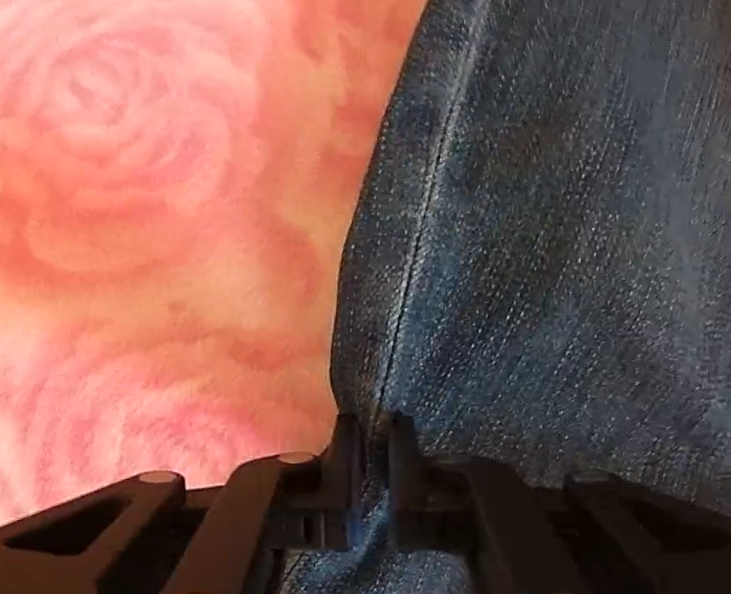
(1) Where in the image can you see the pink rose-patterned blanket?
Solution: (49, 117)
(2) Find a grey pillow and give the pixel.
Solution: I can't see the grey pillow here.
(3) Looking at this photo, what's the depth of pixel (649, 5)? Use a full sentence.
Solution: Pixel (649, 5) lies at roughly 5.3 inches from the camera.
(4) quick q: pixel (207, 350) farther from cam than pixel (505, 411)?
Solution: Yes
